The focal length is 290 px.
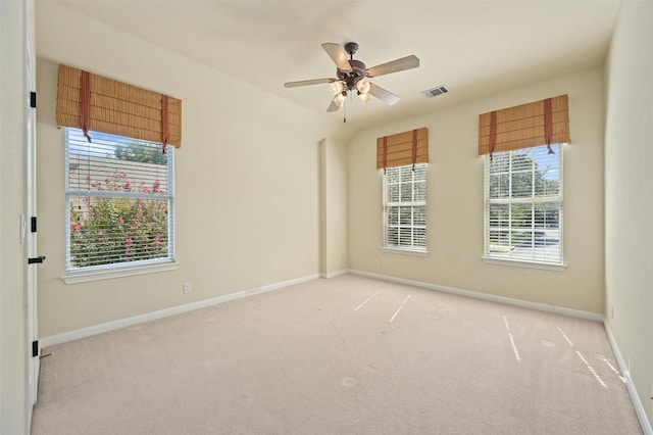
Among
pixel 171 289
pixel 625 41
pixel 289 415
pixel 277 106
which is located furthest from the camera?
pixel 277 106

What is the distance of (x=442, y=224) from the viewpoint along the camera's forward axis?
4.62m

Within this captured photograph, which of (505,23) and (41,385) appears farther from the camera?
(505,23)

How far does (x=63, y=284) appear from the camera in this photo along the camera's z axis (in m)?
2.84

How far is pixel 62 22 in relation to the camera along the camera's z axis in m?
2.46

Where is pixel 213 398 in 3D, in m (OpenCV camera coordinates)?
(-0.77, 1.24, 1.98)

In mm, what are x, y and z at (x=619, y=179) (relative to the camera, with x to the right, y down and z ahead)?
(2504, -327, 2465)

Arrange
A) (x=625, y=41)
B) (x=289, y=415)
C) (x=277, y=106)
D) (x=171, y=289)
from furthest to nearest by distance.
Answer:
(x=277, y=106) → (x=171, y=289) → (x=625, y=41) → (x=289, y=415)

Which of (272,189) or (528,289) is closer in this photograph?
(528,289)

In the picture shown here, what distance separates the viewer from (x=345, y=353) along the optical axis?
258 centimetres

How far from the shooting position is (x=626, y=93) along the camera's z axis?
221 cm

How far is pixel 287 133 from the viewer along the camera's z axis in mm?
4922

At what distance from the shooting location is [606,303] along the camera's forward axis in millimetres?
3141

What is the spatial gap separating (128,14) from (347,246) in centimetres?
475

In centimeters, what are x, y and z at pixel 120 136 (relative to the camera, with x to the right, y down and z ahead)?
(-226, -89, 318)

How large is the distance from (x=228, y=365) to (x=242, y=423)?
0.74 m

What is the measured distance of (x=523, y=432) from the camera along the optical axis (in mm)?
1656

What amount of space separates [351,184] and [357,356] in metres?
3.90

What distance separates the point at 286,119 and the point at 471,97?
2.79 m

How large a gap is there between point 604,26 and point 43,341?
5924 millimetres

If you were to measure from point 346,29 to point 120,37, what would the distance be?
2.11m

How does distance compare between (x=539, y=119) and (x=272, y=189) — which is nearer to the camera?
(x=539, y=119)

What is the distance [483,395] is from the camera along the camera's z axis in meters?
1.99
